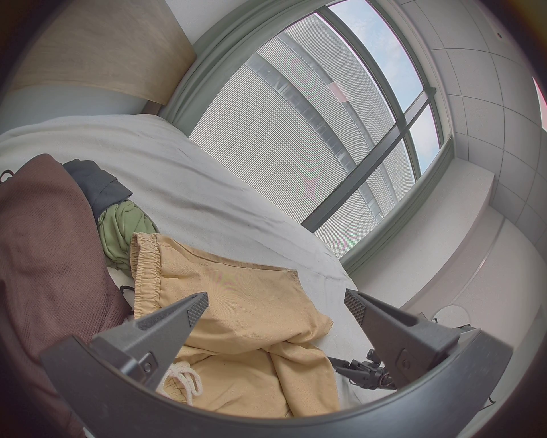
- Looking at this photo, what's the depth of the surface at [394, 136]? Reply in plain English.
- From where the picture was taken, the surface at [394, 136] is about 115.4 centimetres away.
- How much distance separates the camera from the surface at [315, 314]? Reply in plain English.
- As far as I can tell, the surface at [315, 314] is 35.6 centimetres from the camera.
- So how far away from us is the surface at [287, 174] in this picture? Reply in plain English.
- Seen from the camera, the surface at [287, 174] lies at a depth of 127.2 centimetres.
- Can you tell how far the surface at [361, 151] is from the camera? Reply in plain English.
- The camera sees the surface at [361, 151] at a depth of 129.7 centimetres.
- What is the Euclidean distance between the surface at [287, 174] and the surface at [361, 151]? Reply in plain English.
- The distance of the surface at [287, 174] from the surface at [361, 151] is about 84.3 centimetres.
